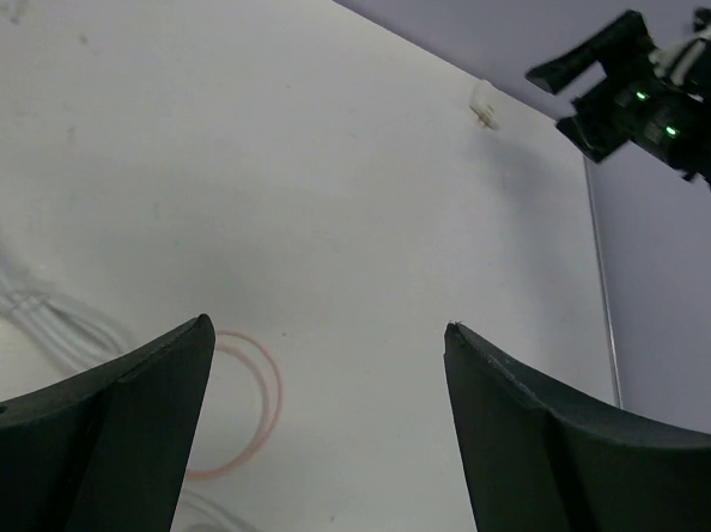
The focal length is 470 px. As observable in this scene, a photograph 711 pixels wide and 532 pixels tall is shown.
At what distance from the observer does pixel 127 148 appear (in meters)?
0.399

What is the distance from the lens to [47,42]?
0.380 metres

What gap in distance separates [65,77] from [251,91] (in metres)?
0.170

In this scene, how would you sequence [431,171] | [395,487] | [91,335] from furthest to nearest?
[431,171]
[395,487]
[91,335]

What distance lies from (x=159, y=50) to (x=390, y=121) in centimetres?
27.8

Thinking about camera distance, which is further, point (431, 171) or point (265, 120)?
point (431, 171)

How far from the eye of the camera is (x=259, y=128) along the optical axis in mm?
480

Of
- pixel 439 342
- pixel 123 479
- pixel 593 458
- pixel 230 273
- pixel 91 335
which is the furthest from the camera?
pixel 439 342

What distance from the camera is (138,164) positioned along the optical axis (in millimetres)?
402

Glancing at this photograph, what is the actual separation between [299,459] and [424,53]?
554 millimetres

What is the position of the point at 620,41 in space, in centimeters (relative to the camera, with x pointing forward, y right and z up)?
(46.9, 26.3, 22.3)

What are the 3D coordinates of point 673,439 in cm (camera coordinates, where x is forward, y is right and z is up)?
(6.2, 4.3, -2.3)

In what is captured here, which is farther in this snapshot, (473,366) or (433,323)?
(433,323)

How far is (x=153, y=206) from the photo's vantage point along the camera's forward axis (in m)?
0.402

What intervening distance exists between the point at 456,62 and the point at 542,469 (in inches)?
28.21

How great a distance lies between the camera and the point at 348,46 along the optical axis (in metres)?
0.580

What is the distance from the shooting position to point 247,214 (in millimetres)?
452

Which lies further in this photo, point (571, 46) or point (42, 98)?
point (571, 46)

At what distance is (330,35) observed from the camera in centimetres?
56.6

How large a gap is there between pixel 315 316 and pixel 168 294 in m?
0.145

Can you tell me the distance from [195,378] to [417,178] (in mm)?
504

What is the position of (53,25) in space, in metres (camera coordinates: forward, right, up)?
(0.385, -0.252, 0.200)

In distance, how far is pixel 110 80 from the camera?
403 mm
